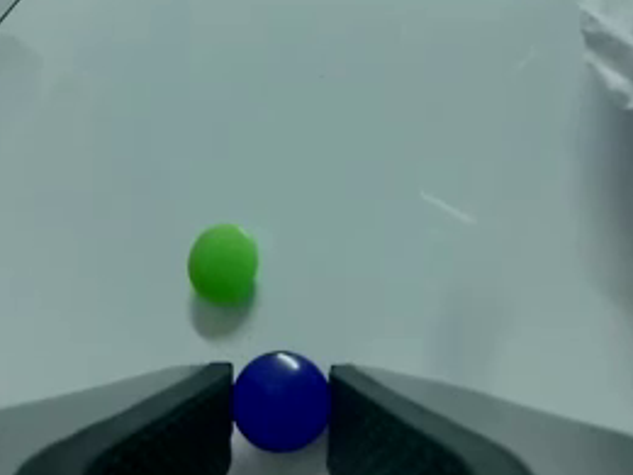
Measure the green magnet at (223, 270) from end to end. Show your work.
Real size: about 3.0 cm
Opposite edges: (223, 225), (223, 308)
Size in the image = 308 - 225 = 83 px
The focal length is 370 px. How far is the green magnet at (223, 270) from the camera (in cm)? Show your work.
Depth = focal length * real size / size in the image = 370 * 3.0 / 83 = 13.4 cm
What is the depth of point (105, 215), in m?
0.18
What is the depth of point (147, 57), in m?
0.24
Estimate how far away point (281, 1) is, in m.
0.20
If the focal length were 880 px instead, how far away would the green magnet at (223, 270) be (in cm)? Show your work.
Depth = focal length * real size / size in the image = 880 * 3.0 / 83 = 31.8 cm
